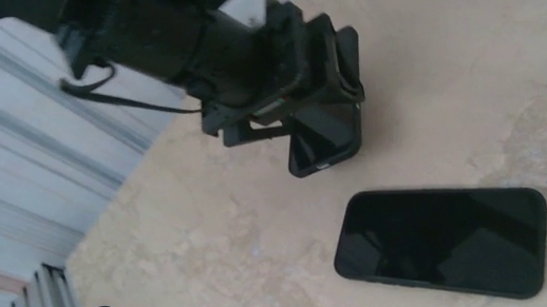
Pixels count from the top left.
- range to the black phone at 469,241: 28cm
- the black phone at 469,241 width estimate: 7cm
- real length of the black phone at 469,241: 15cm
